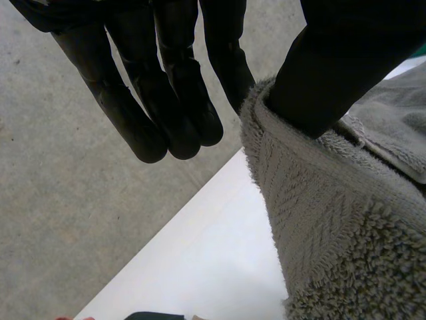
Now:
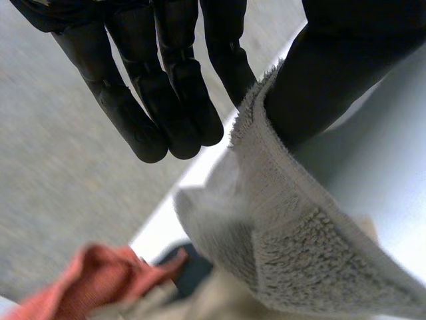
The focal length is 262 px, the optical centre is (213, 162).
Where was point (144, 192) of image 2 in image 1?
[116, 247]
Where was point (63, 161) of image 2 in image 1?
[45, 215]
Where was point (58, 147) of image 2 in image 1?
[43, 201]
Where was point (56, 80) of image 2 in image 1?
[52, 142]
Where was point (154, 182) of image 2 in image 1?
[127, 239]
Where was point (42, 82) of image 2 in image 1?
[39, 143]
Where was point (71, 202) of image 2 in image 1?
[45, 253]
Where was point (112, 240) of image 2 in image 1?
[78, 292]
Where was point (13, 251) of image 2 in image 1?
out of view
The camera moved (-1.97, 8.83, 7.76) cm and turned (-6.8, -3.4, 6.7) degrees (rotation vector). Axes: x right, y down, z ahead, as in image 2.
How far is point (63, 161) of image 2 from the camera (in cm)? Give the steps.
Same point in image 1: (45, 215)
Lens distortion: small
Without the rotation = (45, 215) rotated by (6.8, 3.4, -6.7) degrees = (74, 199)
Disparity in y = 199 - 161 = 38 px
Pixels from centre = 199 - 162 = 37 px
Depth = (focal length * move down - pixels from centre * move ahead) / disparity = (262 * 8.83 - 37 * 7.76) / 38 = (2313.46 - 287.12) / 38 = 2026.34 / 38 = 53.3 cm
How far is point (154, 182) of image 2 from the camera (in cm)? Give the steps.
Same point in image 1: (127, 239)
Lens distortion: small
Without the rotation = (127, 239) rotated by (6.8, 3.4, -6.7) degrees = (153, 213)
Disparity in y = 213 - 182 = 31 px
Pixels from centre = 213 - 162 = 51 px
Depth = (focal length * move down - pixels from centre * move ahead) / disparity = (262 * 8.83 - 51 * 7.76) / 31 = (2313.46 - 395.76) / 31 = 1917.7 / 31 = 61.9 cm
